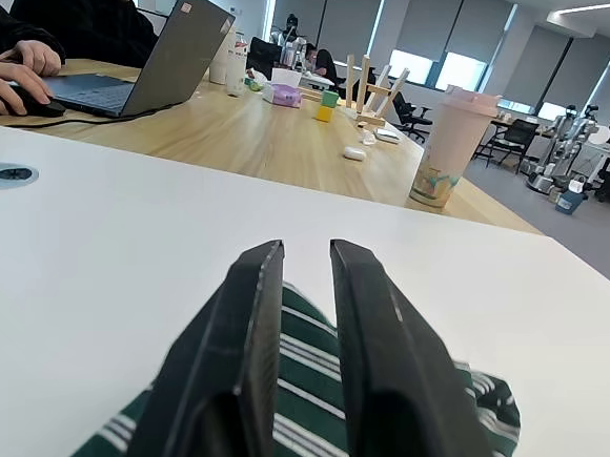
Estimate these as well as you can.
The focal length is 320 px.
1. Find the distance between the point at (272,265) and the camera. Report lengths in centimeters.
8cm
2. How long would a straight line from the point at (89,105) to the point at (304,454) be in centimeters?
63cm
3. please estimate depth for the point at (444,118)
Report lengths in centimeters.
46cm
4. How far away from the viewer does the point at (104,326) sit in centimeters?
18cm
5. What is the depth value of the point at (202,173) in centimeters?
42cm
